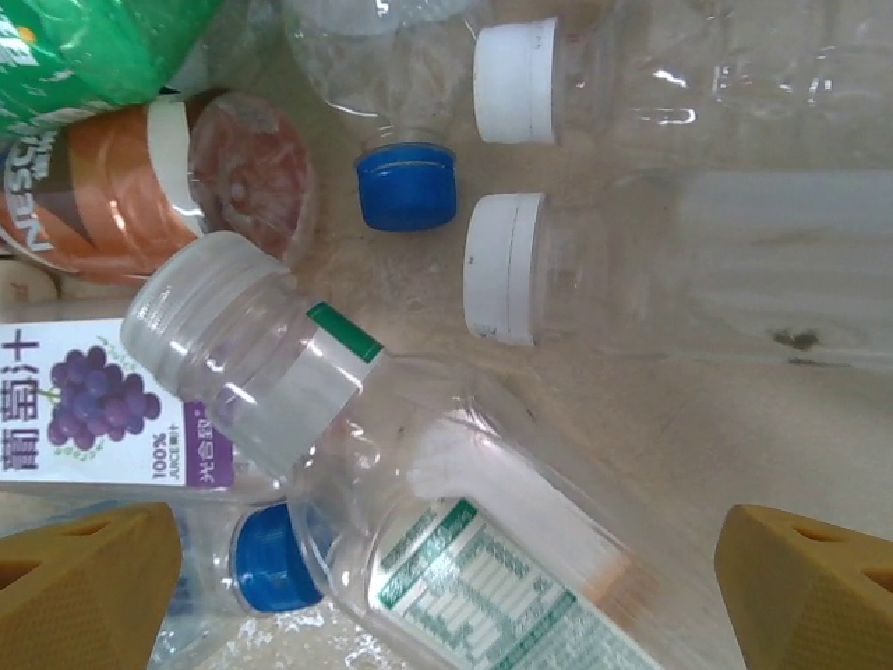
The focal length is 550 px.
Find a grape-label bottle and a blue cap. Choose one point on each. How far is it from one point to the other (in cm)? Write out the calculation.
Grape-label bottle: pixel (98, 412), depth ≈ 17.8 cm
Blue cap: pixel (405, 187), depth ≈ 16.5 cm
Offset in the image plane ≈ 12.3 cm
Depth offset = 17.8 − 16.5 = 1.3 cm
Total distance = √(offset in the image plane² + depth offset²) = √(12.3² + 1.3²) = 12.4 cm
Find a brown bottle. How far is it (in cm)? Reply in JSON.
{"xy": [140, 189], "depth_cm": 14.4}
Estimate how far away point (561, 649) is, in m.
0.109
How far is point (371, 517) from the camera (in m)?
0.117
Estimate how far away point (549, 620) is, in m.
0.108
